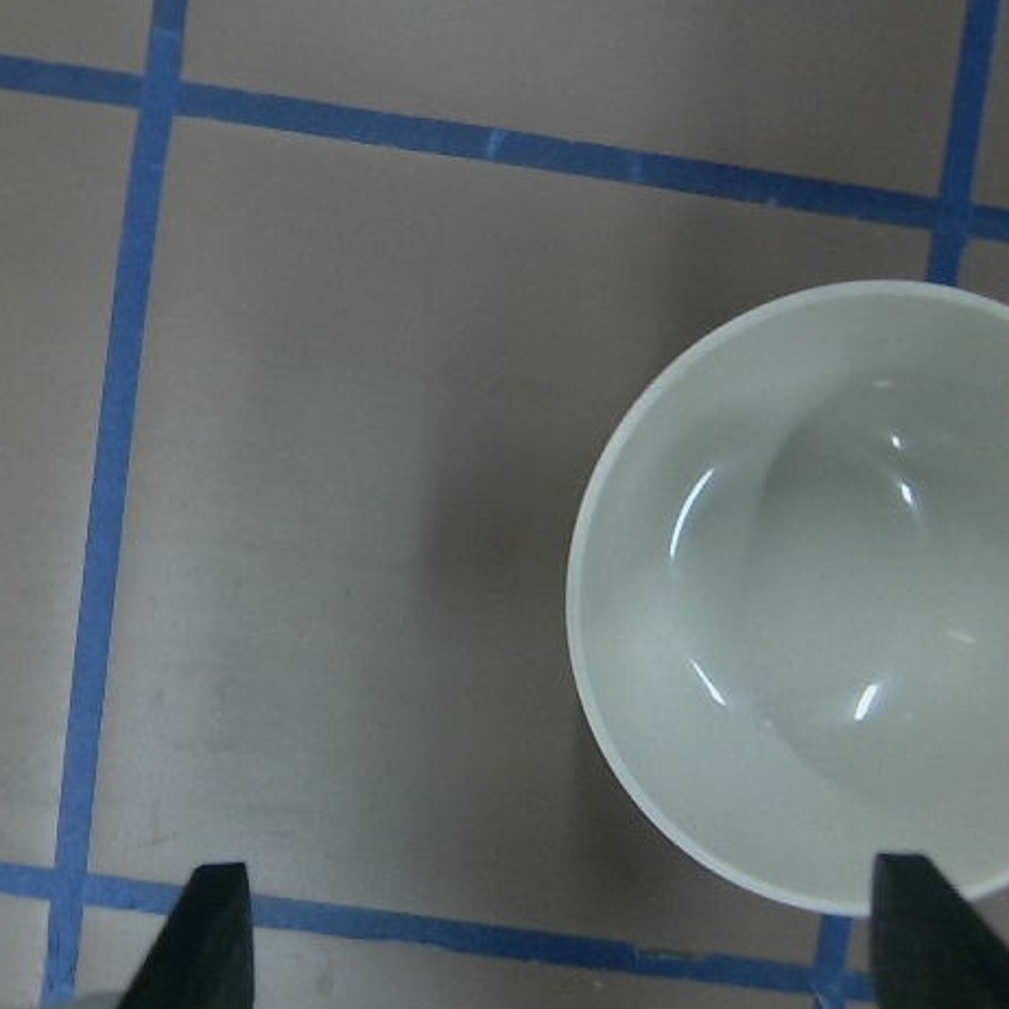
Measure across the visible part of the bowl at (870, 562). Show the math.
Physical size ≈ 14.8 cm
Edges: (867, 282), (867, 881)
Size in pixels = 881 - 282 = 599 px
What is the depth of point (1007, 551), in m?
0.287
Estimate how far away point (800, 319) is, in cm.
24.4
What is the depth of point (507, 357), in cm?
30.1
